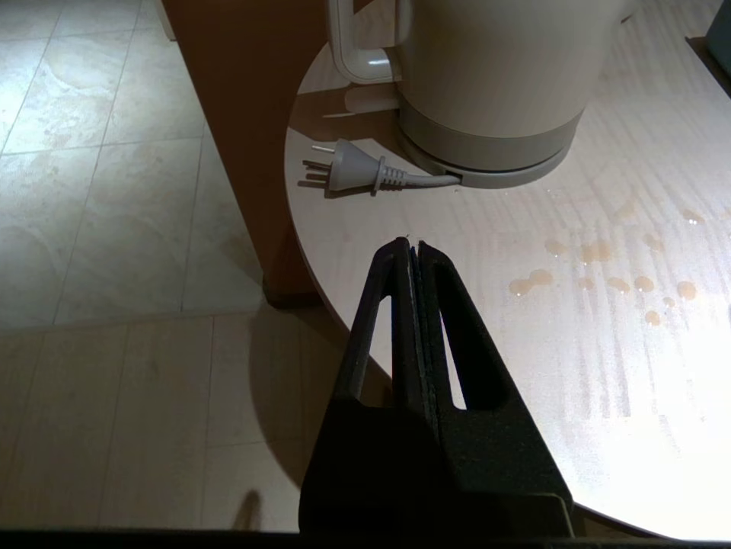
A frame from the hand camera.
### From where this photo was taken, how far away is the kettle seen at (496, 69)? [cm]
about 29.4 cm

### distance the kettle seen at (496, 69) and the surface at (304, 357)
[cm]
about 89.5 cm

### Guess how far the surface at (230, 208) is from the lens. [cm]
about 132.6 cm

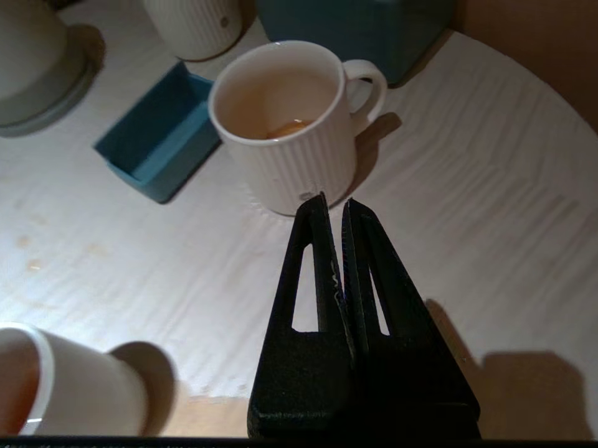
### From where this photo was taken, how far away is the surface at (422, 180)? [cm]
about 32.0 cm

### distance the surface at (83, 330) and the surface at (369, 82)
[cm]
about 32.1 cm

### Guess how far the surface at (293, 137) is from the lens. [cm]
about 24.1 cm

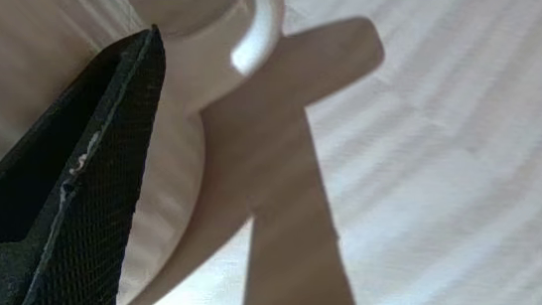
### From where this photo was taken, how far away is the surface at (438, 79)? [cm]
about 16.7 cm

### distance the surface at (438, 79) and the surface at (242, 37)
[cm]
about 6.2 cm

### Guess how far the surface at (242, 37) is from the lens. [cm]
about 13.1 cm

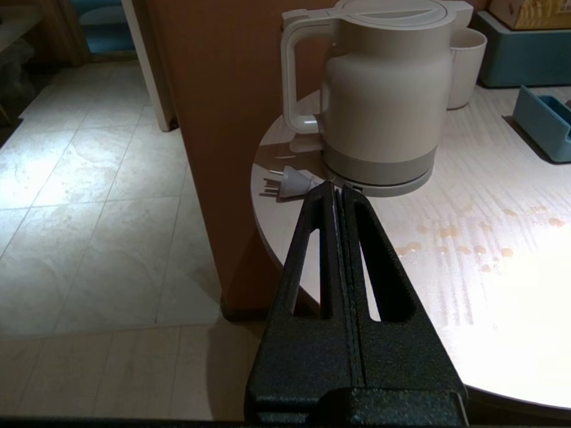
### From where this photo was taken, how far away is the kettle seen at (386, 93)? [cm]
about 39.5 cm

### distance the surface at (113, 187) and the kettle seen at (386, 93)
[cm]
about 152.6 cm

### Guess how far the surface at (88, 337) is from the lens. [cm]
about 120.4 cm

